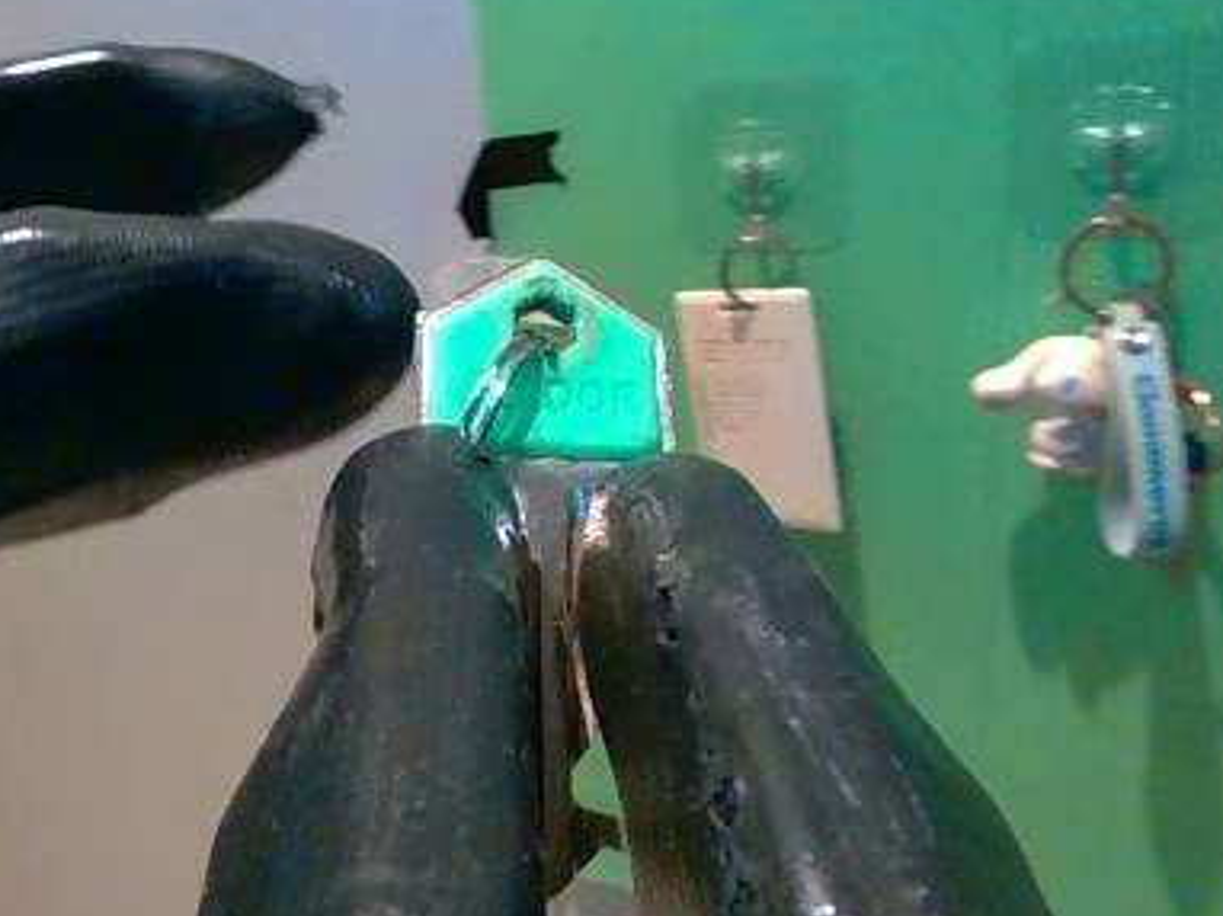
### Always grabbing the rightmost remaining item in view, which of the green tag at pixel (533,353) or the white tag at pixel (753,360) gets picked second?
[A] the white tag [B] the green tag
[B] the green tag

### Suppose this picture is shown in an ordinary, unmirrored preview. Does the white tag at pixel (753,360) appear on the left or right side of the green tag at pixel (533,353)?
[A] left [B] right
[B] right

